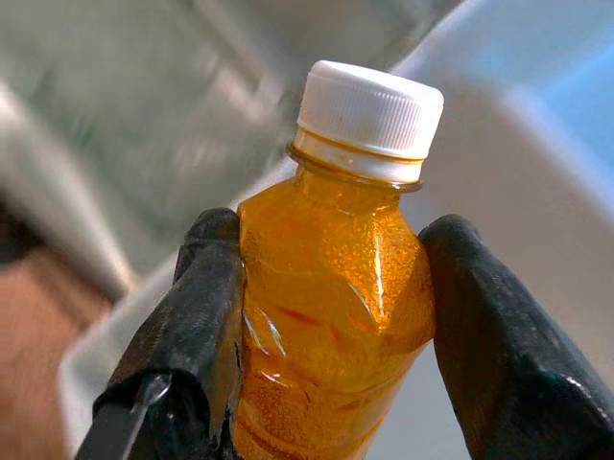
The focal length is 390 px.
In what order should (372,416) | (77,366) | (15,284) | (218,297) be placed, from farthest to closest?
(15,284)
(77,366)
(372,416)
(218,297)

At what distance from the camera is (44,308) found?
36.7cm

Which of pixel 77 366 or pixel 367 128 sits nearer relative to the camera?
pixel 367 128

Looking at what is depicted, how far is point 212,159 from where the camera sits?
17.09 inches

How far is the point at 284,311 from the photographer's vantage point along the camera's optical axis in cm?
7.8

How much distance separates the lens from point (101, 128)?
1.433ft

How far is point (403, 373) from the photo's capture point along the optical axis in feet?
0.283

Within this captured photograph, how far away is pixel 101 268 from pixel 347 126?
0.404 meters

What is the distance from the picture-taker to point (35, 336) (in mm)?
346

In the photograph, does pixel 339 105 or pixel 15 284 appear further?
pixel 15 284

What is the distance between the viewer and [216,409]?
6.3 centimetres

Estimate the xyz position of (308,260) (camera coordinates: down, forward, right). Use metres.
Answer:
(0.007, 0.077, 0.000)

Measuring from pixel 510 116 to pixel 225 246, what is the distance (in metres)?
0.129

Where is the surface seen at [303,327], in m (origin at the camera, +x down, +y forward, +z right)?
(0.021, 0.077, -0.001)

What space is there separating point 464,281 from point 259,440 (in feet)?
0.200

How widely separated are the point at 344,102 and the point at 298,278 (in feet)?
0.114

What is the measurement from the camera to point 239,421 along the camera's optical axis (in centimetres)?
9.2

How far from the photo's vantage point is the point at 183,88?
404 mm

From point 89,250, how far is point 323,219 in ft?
1.285

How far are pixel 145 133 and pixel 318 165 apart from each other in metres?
0.410

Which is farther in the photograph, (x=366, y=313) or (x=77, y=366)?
(x=77, y=366)

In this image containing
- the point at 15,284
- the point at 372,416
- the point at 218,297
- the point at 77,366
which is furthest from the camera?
the point at 15,284

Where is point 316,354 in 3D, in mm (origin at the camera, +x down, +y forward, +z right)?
(26, 78, 2)
